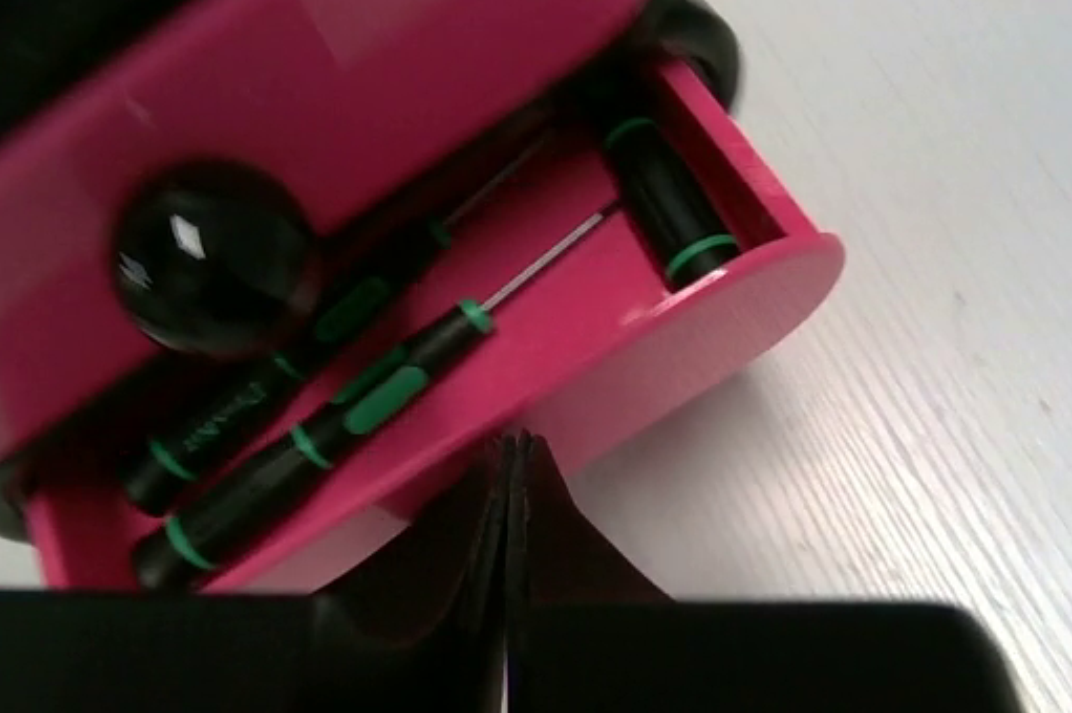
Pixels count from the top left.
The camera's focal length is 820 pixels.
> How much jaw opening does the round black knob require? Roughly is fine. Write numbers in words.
Three centimetres.
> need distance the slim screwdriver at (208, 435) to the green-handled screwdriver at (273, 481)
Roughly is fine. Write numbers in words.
Two centimetres.
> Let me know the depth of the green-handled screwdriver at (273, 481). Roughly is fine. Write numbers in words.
Seventeen centimetres.
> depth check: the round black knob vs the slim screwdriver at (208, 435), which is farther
The slim screwdriver.
